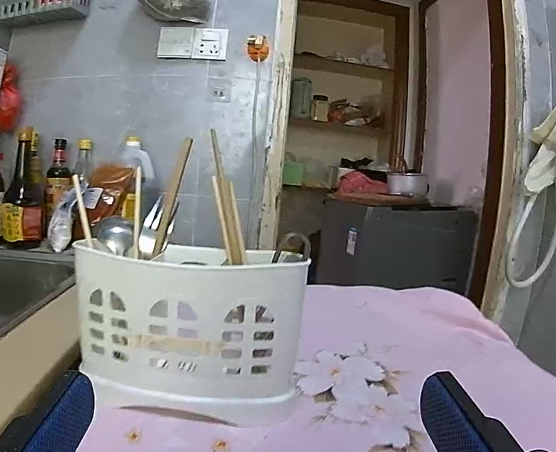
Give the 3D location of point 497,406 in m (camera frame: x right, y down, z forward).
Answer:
(0.216, 0.168, 0.310)

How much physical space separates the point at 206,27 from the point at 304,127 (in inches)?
56.56

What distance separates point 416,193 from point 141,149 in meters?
1.24

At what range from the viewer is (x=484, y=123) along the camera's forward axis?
1419mm

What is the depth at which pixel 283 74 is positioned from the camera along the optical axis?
93.6 cm

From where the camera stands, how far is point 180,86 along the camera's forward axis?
35.59 inches

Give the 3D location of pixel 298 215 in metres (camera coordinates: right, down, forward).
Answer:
(0.121, -0.065, 2.329)

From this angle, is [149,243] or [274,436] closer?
[274,436]

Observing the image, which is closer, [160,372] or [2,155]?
[160,372]

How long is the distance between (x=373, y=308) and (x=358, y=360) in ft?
0.60

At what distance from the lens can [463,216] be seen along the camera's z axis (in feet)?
4.66

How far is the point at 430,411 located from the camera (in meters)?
0.10

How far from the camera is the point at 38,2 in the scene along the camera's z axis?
73.4 cm

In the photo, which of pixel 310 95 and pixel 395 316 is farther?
pixel 310 95

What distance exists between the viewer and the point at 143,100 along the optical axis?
0.90 meters

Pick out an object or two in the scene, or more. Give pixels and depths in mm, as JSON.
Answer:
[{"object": "ladle", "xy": [115, 235], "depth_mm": 324}, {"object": "utensil caddy", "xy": [191, 324], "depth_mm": 264}]

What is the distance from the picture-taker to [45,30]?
0.85 meters

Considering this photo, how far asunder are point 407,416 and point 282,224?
80.50 inches
